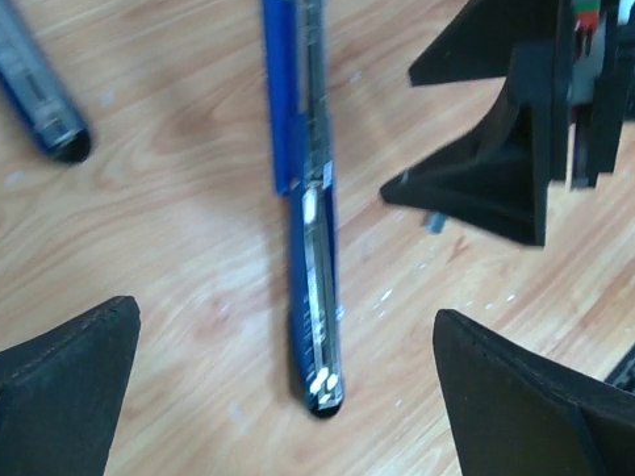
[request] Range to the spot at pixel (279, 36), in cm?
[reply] It's 32 cm away.
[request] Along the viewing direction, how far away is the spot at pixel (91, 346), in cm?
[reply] The camera is 11 cm from the spot at pixel (91, 346).
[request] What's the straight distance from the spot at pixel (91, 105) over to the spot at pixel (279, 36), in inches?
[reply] The distance is about 5 in.
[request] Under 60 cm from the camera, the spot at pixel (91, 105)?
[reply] Yes
